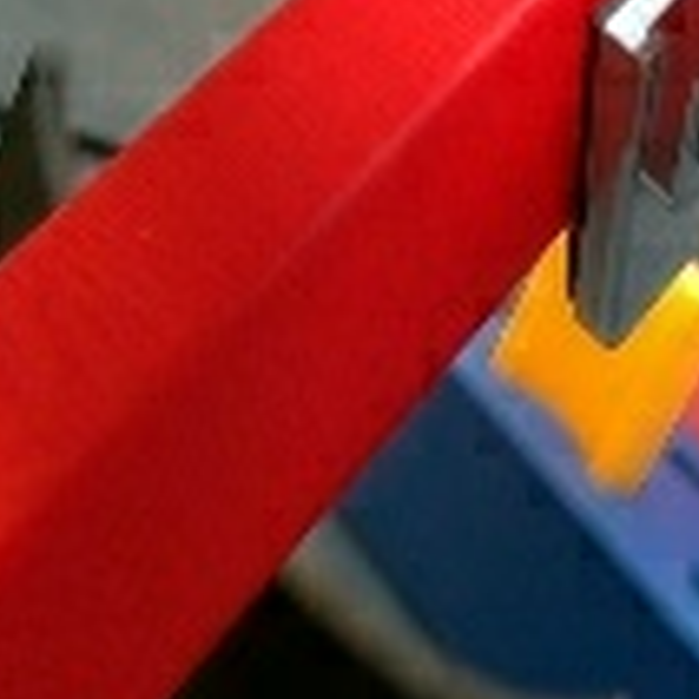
(1) How far away does the spot at pixel (x=398, y=352) sit from the point where this was shot?
Solution: 0.115 m
(2) From where the camera stands, is the spot at pixel (x=458, y=623) or the spot at pixel (x=201, y=319) closer?
Solution: the spot at pixel (x=201, y=319)
(3) Can you tell how far the spot at pixel (x=95, y=675) is from the camera?
Solution: 0.101 m
